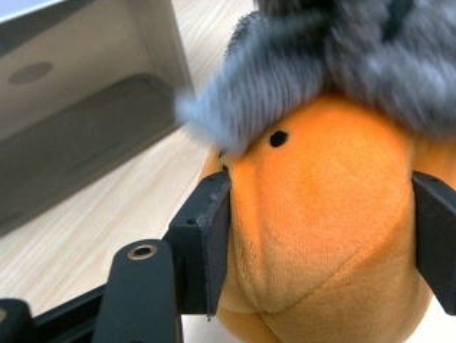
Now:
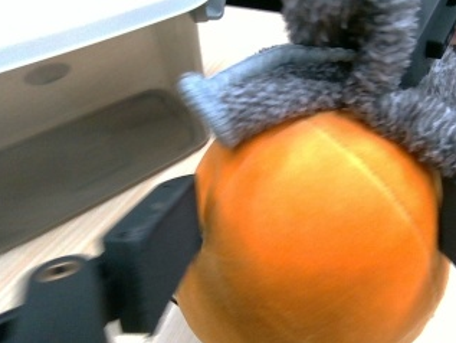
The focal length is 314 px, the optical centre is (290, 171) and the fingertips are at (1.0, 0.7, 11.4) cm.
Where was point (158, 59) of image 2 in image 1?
[140, 46]
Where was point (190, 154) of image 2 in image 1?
[179, 127]
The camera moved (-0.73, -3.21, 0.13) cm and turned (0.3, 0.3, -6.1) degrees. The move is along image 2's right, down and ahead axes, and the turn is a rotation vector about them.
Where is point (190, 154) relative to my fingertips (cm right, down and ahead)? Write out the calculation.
In image 1: (179, 127)
Lens distortion: small
With the camera's turn undone = (179, 127) rotated by (-0.3, -0.3, 6.1) degrees = (182, 117)
Parallax in y = 117 - 154 = -37 px
Pixels from centre = 117 - 171 = -54 px
Depth = (focal length × move down - pixels from centre × move ahead) / parallax = (314 × (-3.21) - (-54) × 0.13) / (-37) = (-1007.94 - (-7.02)) / (-37) = -1000.92 / (-37) = 27.1 cm
Right of the camera = (x - centre x) × depth / focal length = (190 - 290) × 27.1 / 314 = -8.6 cm
Down from the camera = (y - centre y) × depth / focal length = (154 - 171) × 27.1 / 314 = -1.5 cm
Offset = (right, down, depth) - fingertips = (-8.6, -1.5, 27.1) - (1.0, 0.7, 11.4) = (-9.6, -2.2, 15.7) cm
If I closed now, would that point be between the fingertips? no
